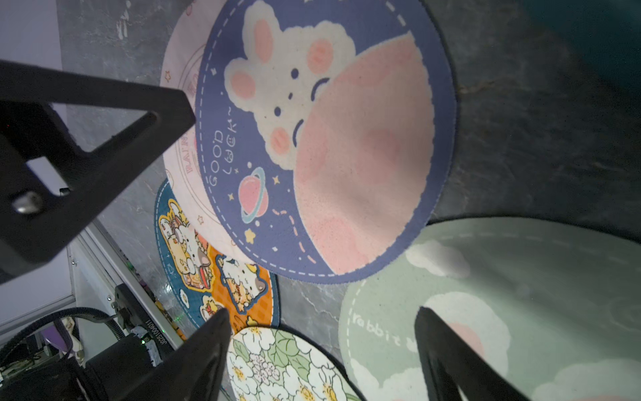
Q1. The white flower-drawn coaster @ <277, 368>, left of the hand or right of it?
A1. Left

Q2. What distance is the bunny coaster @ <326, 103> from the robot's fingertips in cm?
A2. 9.9 centimeters

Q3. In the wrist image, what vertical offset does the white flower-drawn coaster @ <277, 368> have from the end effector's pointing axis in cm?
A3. Down: 12.0 centimeters

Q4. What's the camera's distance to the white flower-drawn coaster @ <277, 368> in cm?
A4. 19.2 centimeters

